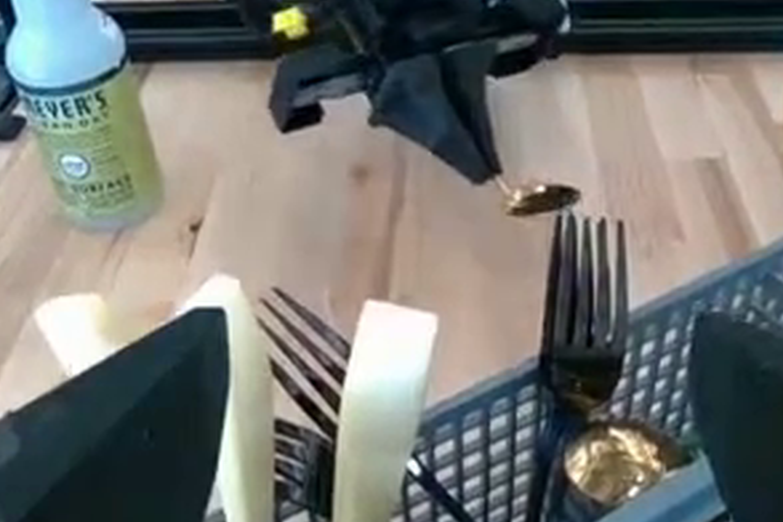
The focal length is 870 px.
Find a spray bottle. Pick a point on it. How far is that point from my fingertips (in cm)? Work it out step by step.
Where the fingertips would meet: pixel (468, 344), depth ≈ 10.9 cm
Spray bottle: pixel (65, 54), depth ≈ 48.6 cm
Forward = object depth - fingertip depth = 48.6 - 10.9 = 37.7 cm
Right of the fingertips ≈ -19.1 cm
Down from the fingertips ≈ -9.9 cm
Straight-line distance = sqrt(forward^2 + right^2 + down^2) = sqrt(37.7^2 + (-19.1)^2 + (-9.9)^2) = 43.4 cm
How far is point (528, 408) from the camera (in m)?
0.302
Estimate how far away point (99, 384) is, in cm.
8.0
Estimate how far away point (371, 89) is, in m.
0.484
